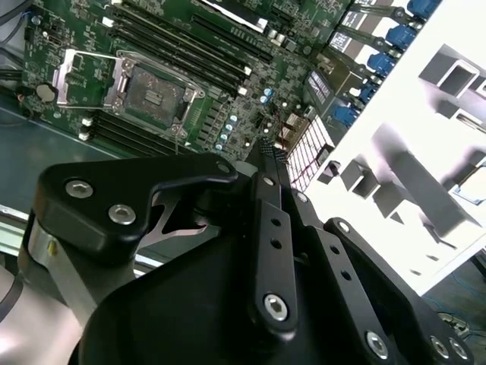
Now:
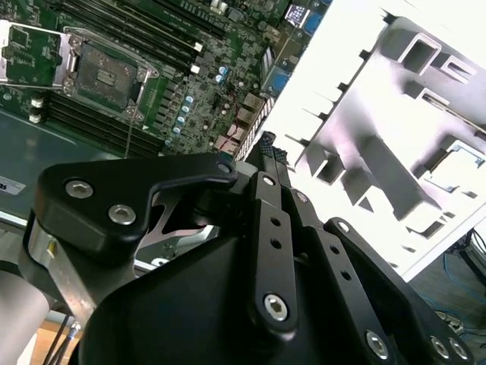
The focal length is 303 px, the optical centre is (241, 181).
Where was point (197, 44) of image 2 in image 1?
[246, 68]
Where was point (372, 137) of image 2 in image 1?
[403, 152]
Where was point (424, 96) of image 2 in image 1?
[458, 116]
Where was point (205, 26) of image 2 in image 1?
[254, 51]
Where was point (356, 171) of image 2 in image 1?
[387, 185]
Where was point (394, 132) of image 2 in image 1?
[425, 148]
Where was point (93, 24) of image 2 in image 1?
[145, 48]
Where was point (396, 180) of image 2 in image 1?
[434, 197]
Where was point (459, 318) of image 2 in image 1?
[465, 319]
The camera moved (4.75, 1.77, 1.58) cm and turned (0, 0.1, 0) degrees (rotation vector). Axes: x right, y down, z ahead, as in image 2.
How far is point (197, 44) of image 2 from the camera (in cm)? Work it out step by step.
Match in image 1: (246, 68)
Lens distortion: small
Corrected for the turn = (246, 68) rotated by (0, -0.1, 0) degrees = (245, 68)
Parallax in x = 245 - 197 = 48 px
Pixels from centre = 245 - 241 = 4 px
Depth = (focal length × move right - pixels from centre × move ahead) / parallax = (303 × 4.75 - 4 × 1.58) / 48 = (1439.25 - 6.32) / 48 = 1432.93 / 48 = 29.9 cm
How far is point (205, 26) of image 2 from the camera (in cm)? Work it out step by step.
Match in image 1: (254, 51)
Lens distortion: small
Corrected for the turn = (254, 51) rotated by (0, -0.1, 0) degrees = (253, 51)
Parallax in x = 253 - 205 = 48 px
Pixels from centre = 253 - 241 = 12 px
Depth = (focal length × move right - pixels from centre × move ahead) / parallax = (303 × 4.75 - 12 × 1.58) / 48 = (1439.25 - 18.96) / 48 = 1420.29 / 48 = 29.6 cm
